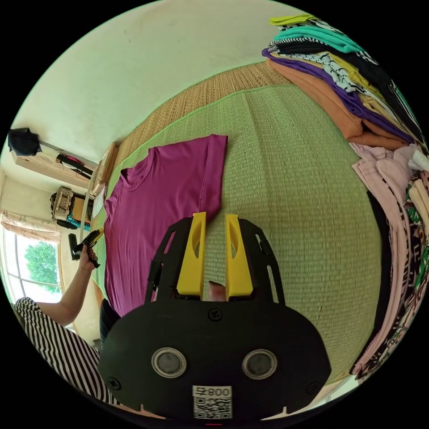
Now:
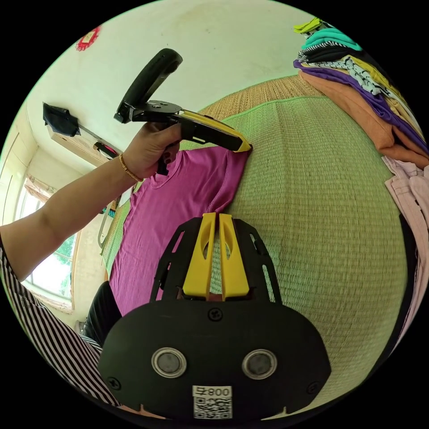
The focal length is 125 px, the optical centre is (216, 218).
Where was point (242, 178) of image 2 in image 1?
[223, 172]
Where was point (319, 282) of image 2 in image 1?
[305, 251]
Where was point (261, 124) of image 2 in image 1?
[233, 115]
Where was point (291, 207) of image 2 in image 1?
[272, 195]
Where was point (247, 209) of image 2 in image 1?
[234, 201]
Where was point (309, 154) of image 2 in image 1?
[282, 145]
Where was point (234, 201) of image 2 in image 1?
[221, 195]
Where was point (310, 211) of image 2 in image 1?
[288, 196]
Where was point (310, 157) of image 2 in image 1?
[284, 147]
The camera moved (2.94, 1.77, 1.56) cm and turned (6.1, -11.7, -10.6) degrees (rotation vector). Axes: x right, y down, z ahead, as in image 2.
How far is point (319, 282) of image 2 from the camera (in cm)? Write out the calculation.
Match in image 1: (305, 251)
Lens distortion: too large to triangulate
Estimated depth ≈ 10.8 cm
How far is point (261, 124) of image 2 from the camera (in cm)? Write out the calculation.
Match in image 1: (233, 115)
Lens distortion: too large to triangulate
Estimated depth ≈ 25.7 cm
